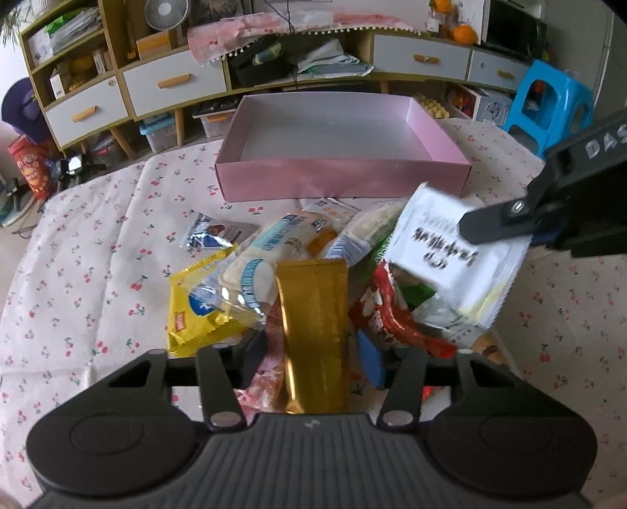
Depth to the point at (367,383), please.
=> Its depth is about 0.146 m.
When you look at this photo, can you tell me which of the two, the point at (534,298) or the point at (294,397), is positioned farther away from the camera that took it?
=> The point at (534,298) is farther.
Checking: how far is the point at (330,300) from my camera right now?
=> 0.136 m.
The point at (424,76) nearer to the lens than the point at (369,267)?
=> No.
What's the length of the vector from the point at (424,76) to the point at (367,383)?
=> roughly 1.082 m
